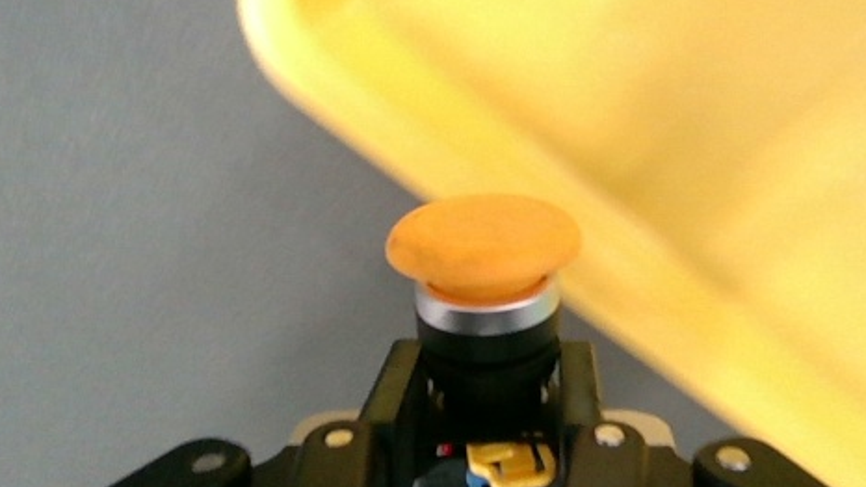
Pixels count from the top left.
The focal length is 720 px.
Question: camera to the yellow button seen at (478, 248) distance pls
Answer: I'd say 5.5 inches.

